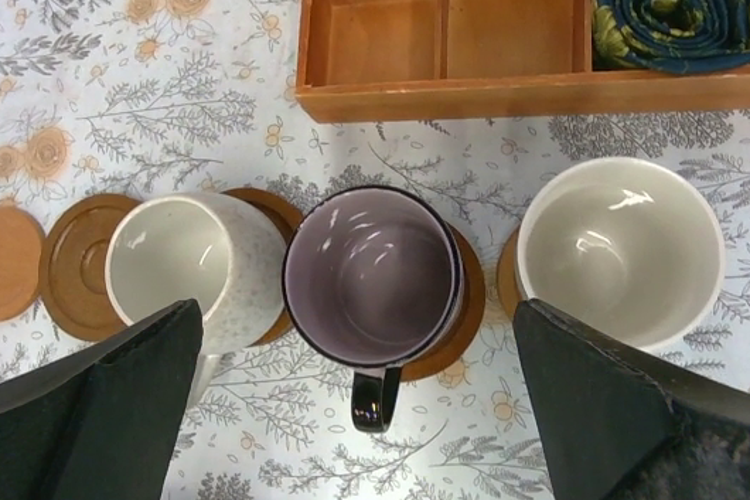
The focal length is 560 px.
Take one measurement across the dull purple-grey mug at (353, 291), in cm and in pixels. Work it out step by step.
Physical span ≈ 8.6 cm
Edges: (287, 250), (435, 342)
Span in pixels = √((435 − 287)² + (342 − 250)²) = 174 px
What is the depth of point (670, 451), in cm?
7.5
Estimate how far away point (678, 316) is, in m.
0.23
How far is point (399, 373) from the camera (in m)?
0.31
